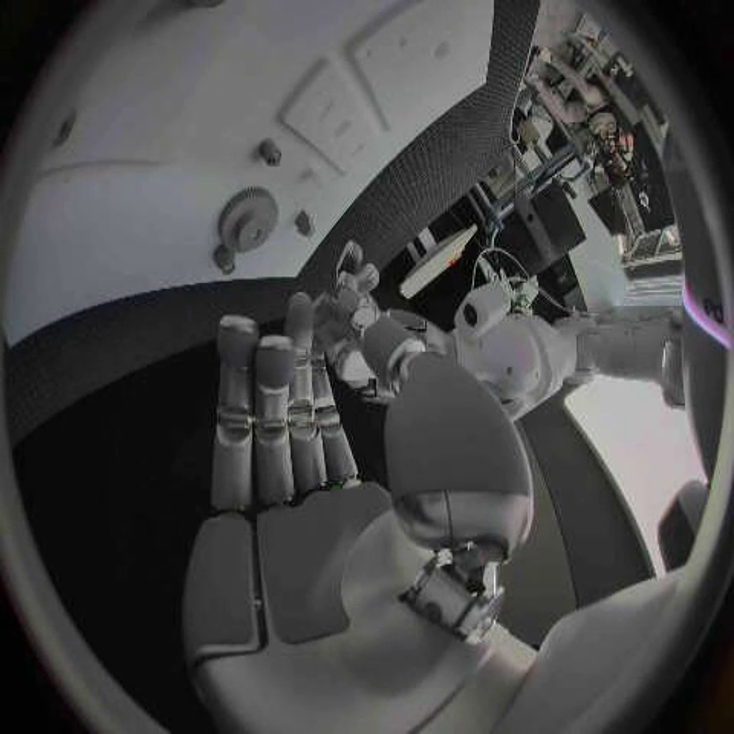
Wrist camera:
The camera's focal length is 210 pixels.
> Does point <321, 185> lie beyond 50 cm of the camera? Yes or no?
no
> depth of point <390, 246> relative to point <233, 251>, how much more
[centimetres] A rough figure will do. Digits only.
37
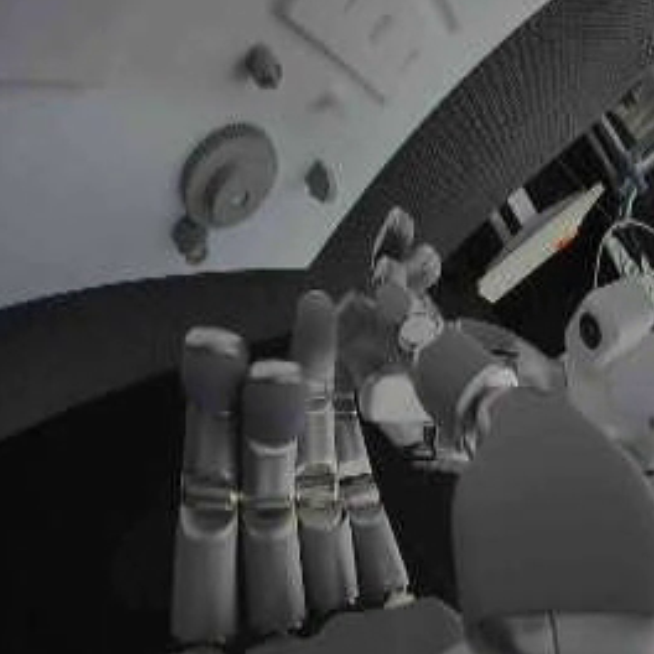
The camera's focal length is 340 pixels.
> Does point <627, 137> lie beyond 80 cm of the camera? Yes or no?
yes
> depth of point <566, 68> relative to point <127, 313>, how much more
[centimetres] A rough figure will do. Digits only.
4
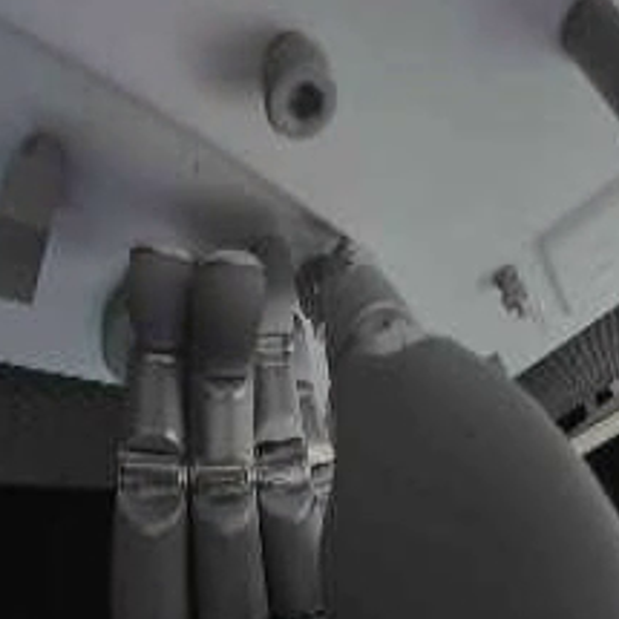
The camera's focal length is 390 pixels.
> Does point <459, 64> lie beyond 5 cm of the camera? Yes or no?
yes
